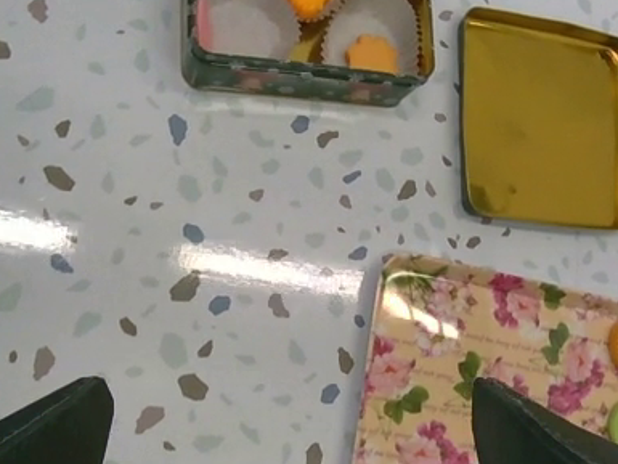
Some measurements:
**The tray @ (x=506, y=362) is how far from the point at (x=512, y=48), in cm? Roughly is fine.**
~26 centimeters.

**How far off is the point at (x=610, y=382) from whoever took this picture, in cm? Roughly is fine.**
~50 centimeters.

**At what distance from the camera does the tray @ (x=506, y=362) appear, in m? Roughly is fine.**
~0.48 meters.

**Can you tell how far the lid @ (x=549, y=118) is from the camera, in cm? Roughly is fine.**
~54 centimeters.

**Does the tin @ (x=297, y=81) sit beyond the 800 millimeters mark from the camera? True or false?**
False.

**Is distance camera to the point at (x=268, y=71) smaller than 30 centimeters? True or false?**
False.

